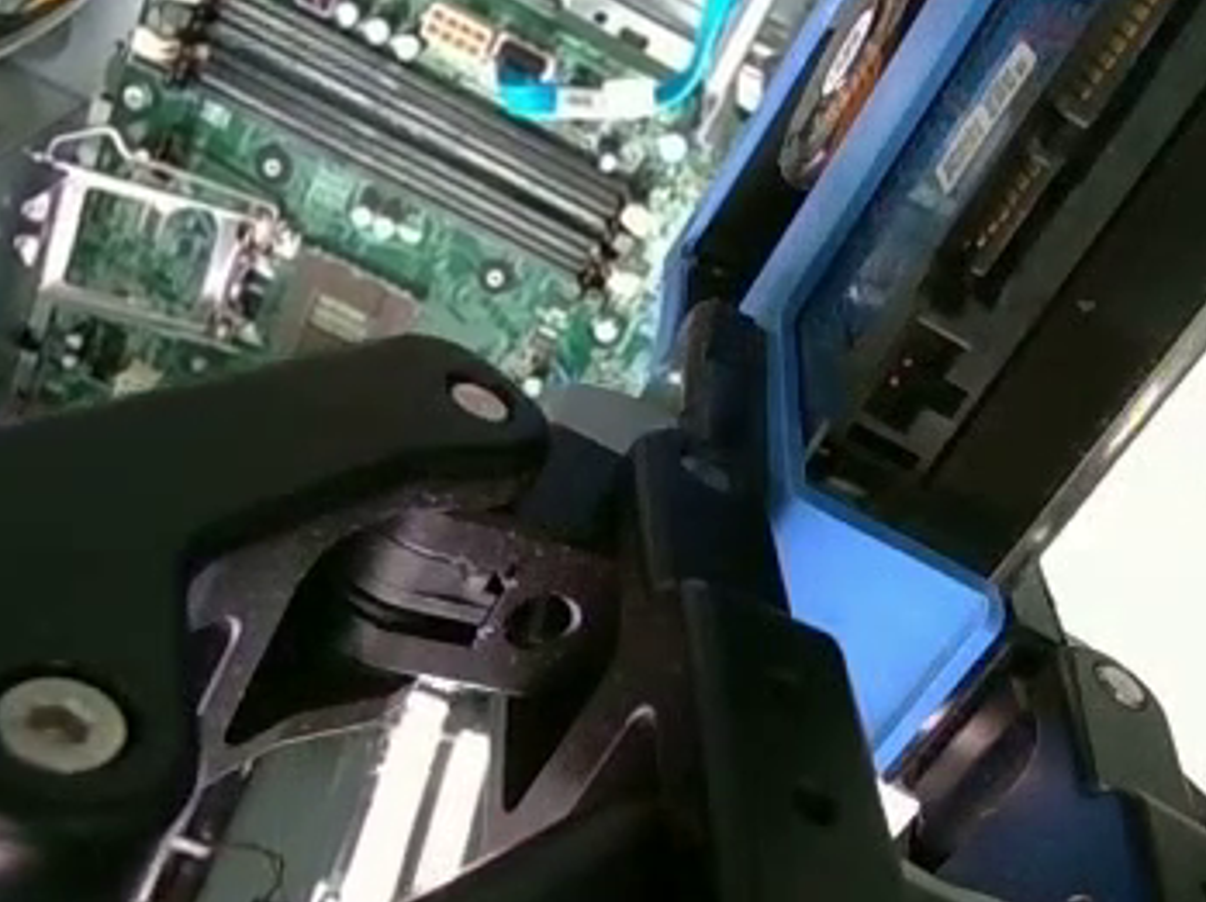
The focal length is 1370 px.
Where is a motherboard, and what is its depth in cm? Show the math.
Location: (309, 177)
Edge pixels: (56, 143), (695, 124)
Size in the image = √((695 − 56)² + (143 − 124)²) = 639 px
True size ≈ 19.1 cm
Depth = focal length × true size / size in the image = 1370 × 19.1 / 639 = 40.9 cm
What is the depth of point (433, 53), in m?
0.402
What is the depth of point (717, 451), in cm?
12.7
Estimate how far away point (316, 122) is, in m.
0.413
